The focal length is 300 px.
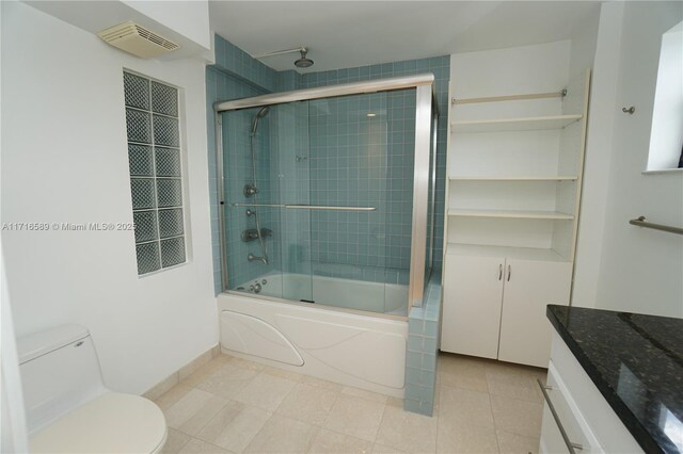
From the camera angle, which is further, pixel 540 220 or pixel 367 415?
pixel 540 220

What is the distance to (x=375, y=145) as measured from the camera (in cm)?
221

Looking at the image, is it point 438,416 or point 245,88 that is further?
point 245,88

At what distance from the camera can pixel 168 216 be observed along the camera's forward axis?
79.5 inches

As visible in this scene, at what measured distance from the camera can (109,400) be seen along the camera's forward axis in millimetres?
1345

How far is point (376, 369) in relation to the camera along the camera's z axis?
1.94 metres

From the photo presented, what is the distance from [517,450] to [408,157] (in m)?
1.70

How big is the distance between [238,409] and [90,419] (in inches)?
30.9

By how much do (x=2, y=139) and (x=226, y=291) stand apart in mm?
1543

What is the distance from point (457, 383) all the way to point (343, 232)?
1.39 m

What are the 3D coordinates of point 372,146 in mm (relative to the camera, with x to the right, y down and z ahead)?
(231, -591, 2229)

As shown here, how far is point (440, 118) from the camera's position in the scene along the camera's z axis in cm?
258

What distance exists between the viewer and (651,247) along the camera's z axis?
1479mm

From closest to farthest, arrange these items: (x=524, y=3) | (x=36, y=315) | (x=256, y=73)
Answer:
(x=36, y=315) → (x=524, y=3) → (x=256, y=73)

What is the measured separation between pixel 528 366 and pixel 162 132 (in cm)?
303

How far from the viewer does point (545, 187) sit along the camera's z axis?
235 cm

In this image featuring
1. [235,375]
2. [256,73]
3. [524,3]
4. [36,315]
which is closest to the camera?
[36,315]

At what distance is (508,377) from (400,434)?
39.3 inches

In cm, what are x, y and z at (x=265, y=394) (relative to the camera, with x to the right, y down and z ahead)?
(-49, 109, 196)

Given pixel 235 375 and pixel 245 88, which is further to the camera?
pixel 245 88

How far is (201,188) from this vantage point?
7.18ft

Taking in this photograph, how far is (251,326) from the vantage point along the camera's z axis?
7.43 ft

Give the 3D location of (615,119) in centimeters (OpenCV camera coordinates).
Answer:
(164, -64, 182)
